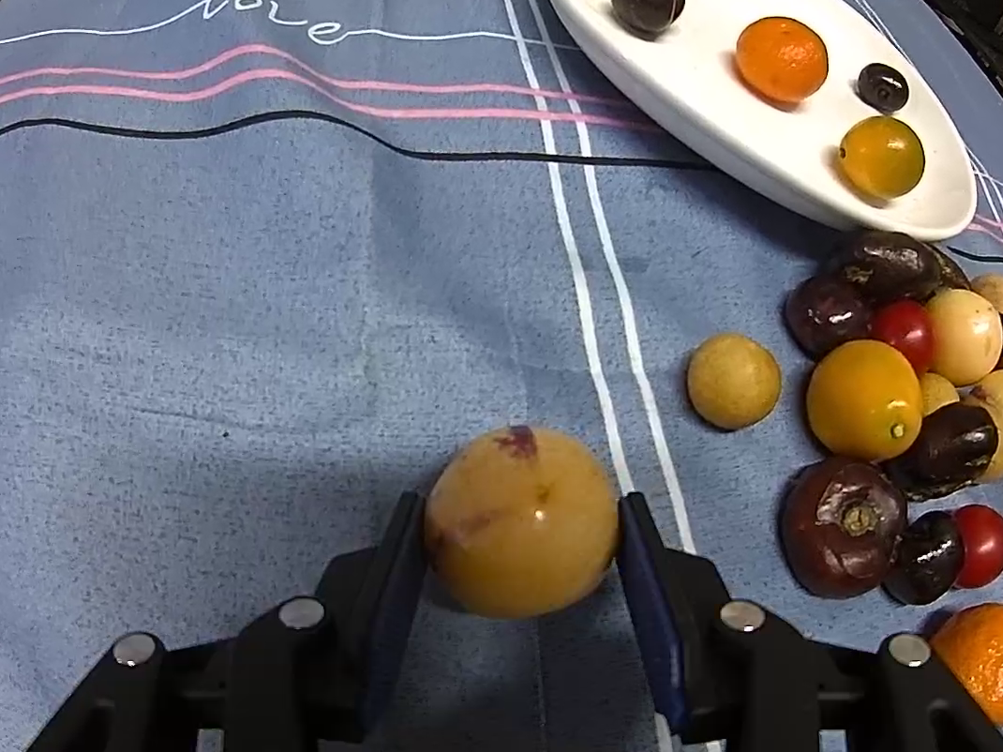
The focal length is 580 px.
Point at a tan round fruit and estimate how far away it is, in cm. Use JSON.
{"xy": [522, 522], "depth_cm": 10.2}
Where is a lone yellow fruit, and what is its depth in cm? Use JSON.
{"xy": [733, 382], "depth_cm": 14.9}
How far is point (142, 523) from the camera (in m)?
0.112
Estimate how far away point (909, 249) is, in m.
0.167
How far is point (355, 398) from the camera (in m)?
0.139
